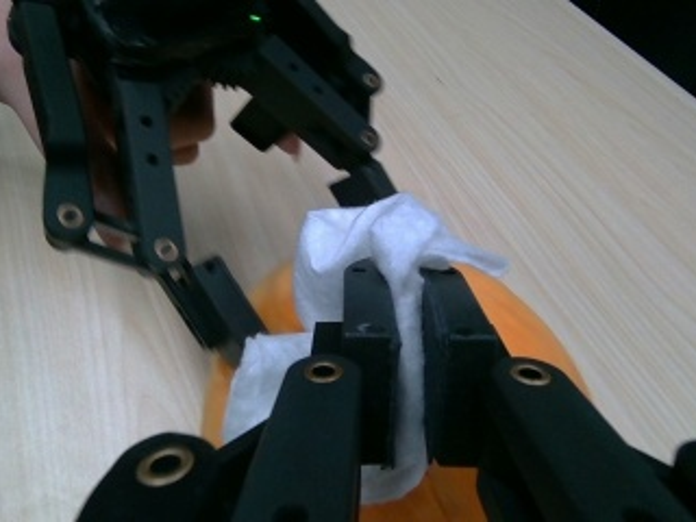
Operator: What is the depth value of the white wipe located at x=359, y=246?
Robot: 3.4 inches
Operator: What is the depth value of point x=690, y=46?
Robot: 51.8 inches
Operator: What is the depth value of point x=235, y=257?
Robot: 10.1 inches
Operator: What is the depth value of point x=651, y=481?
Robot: 1.9 inches
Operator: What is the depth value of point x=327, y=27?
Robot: 6.3 inches
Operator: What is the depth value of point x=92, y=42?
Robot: 5.0 inches
